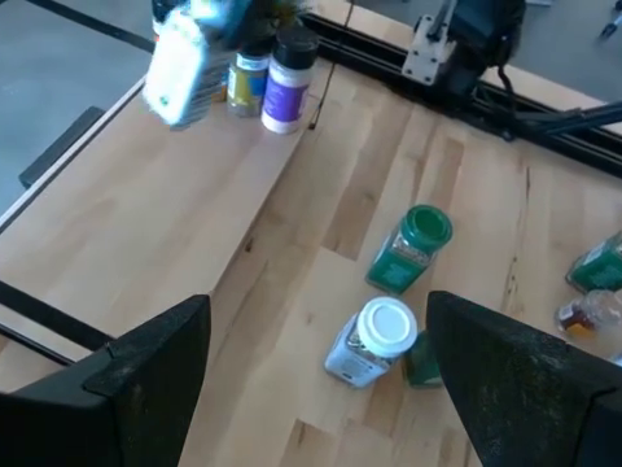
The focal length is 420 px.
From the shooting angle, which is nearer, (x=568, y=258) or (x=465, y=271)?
(x=465, y=271)

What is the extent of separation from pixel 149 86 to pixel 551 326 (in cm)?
48.5

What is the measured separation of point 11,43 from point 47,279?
5.892 ft

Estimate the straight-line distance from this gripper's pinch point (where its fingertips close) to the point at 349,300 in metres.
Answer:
0.348

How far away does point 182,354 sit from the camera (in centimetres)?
8.1

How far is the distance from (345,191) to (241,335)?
0.226m

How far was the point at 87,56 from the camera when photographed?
165.7cm

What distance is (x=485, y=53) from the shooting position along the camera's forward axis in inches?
22.75

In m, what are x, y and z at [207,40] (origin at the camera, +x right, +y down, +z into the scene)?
(-0.069, -0.129, 0.276)

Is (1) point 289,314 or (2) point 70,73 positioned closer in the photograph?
(1) point 289,314

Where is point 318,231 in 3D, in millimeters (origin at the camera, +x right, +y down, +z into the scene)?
(7, -2, 489)

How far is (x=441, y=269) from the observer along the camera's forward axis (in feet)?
1.643

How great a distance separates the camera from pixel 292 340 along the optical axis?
0.414 meters

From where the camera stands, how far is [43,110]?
1.467m

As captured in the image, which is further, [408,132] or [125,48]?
[125,48]

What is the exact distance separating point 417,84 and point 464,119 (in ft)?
0.290

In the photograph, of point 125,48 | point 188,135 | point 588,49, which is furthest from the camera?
point 588,49

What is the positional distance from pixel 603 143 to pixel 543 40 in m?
2.268

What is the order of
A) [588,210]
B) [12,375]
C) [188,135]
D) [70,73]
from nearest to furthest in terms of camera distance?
[12,375] < [188,135] < [588,210] < [70,73]

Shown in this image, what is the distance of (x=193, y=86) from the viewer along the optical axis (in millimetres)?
298

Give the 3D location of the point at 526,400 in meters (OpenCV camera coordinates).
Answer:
(0.036, 0.028, 0.072)

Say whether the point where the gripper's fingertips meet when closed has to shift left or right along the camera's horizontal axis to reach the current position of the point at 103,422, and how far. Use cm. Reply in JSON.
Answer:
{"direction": "left", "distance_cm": 2.8}

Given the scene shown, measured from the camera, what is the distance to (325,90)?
626 mm

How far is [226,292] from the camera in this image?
1.393 feet

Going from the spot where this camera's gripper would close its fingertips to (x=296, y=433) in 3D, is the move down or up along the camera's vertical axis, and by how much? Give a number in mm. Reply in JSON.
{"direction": "down", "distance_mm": 158}

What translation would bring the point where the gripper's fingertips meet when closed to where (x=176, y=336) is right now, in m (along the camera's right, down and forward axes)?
(-0.027, 0.000, -0.031)

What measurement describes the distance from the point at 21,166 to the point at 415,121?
1.325 meters
